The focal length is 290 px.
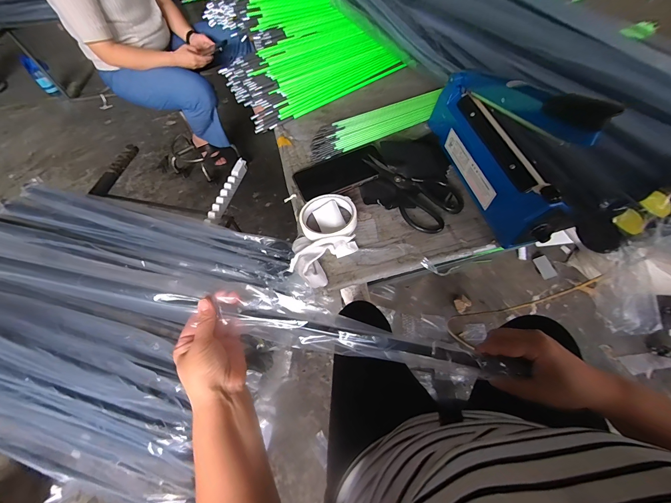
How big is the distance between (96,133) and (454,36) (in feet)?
7.025

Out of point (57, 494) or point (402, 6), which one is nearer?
point (57, 494)

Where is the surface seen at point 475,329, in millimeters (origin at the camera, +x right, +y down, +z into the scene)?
(512, 286, 1062)

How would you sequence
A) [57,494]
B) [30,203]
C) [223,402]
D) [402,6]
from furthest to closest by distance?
[30,203] → [402,6] → [57,494] → [223,402]

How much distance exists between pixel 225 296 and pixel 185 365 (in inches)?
3.23

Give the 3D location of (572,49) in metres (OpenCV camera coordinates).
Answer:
(0.366, -0.311, 0.448)

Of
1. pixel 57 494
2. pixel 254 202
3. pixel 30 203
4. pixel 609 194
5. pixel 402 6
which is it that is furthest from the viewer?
pixel 254 202

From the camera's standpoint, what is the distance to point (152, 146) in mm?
1716

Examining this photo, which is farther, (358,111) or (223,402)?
(358,111)

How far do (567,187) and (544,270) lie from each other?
0.805 m

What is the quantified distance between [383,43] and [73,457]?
1.056 m

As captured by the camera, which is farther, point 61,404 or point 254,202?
point 254,202

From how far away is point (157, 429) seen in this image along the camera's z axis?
494 mm

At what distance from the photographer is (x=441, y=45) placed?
56.9cm

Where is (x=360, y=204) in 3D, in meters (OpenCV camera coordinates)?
(0.041, -0.078, 0.475)

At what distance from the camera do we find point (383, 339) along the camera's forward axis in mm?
330

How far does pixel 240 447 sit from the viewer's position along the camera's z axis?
0.291 meters

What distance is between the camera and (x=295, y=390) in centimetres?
100.3

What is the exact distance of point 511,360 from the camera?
317 mm

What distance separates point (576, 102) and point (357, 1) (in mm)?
629

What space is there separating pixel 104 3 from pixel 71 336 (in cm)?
103.2

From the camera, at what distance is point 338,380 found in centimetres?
55.4

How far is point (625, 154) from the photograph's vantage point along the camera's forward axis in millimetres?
381
